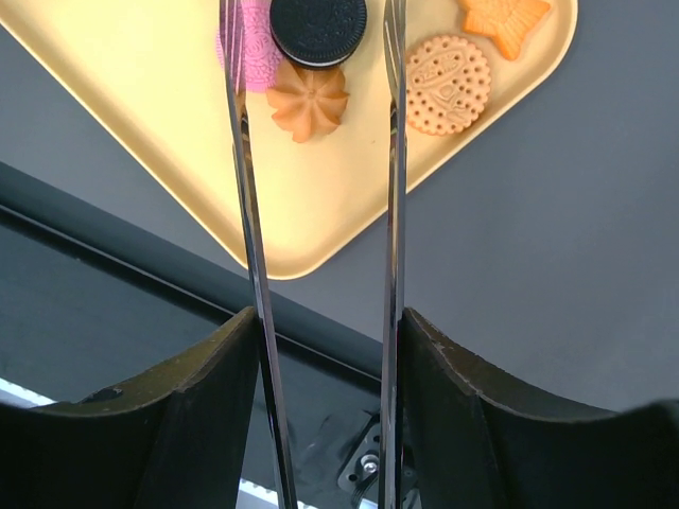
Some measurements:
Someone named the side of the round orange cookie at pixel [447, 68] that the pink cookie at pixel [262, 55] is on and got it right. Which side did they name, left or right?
Left
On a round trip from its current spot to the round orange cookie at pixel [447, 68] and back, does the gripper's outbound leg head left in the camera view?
No
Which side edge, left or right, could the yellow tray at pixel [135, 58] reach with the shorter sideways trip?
Left
